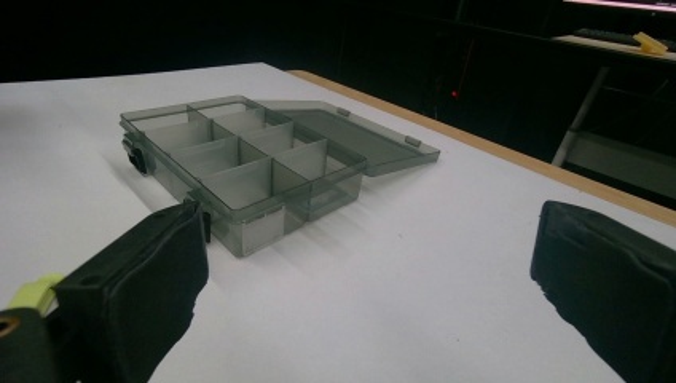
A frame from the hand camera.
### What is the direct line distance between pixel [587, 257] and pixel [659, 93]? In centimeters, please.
194.3 centimeters

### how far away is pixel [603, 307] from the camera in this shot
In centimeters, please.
Estimated at 6.9 centimeters.

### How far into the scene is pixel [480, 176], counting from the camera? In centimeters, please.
Roughly 38.5 centimeters from the viewpoint.

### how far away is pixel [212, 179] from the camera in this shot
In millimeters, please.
Around 246 millimeters.

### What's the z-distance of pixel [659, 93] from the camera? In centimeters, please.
It's 144.7 centimeters away.

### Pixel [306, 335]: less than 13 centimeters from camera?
no

